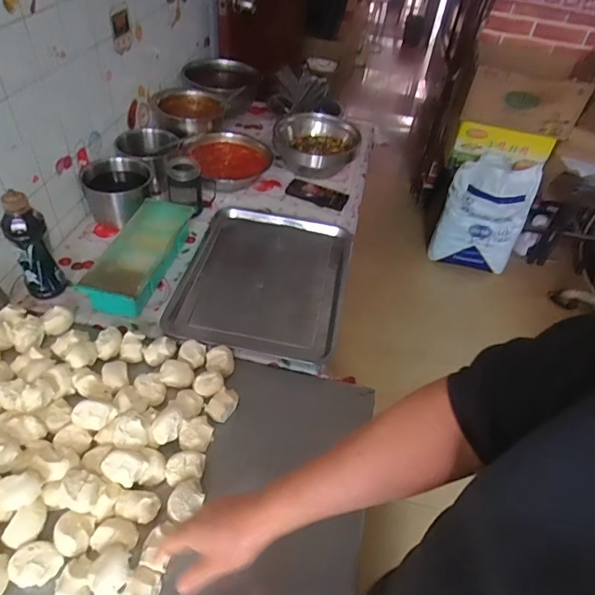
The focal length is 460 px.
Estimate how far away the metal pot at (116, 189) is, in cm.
107.5
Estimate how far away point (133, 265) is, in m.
0.918
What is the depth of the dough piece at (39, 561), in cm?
57.3
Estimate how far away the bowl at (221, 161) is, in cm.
123.9
